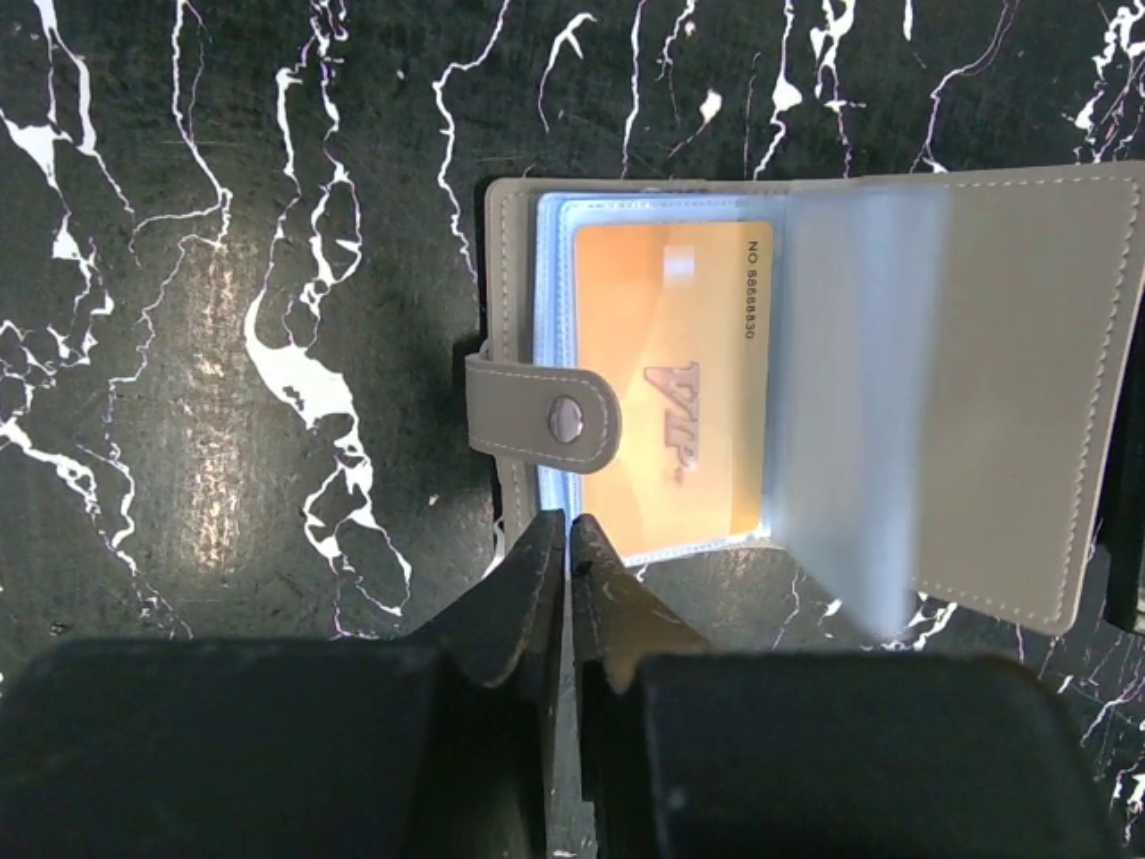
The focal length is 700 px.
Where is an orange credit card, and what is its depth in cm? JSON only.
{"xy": [673, 296], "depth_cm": 17.1}
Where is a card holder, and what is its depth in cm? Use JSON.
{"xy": [952, 317], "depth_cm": 16.5}
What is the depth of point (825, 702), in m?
0.032
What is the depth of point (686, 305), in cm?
17.2
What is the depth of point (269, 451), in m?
0.171
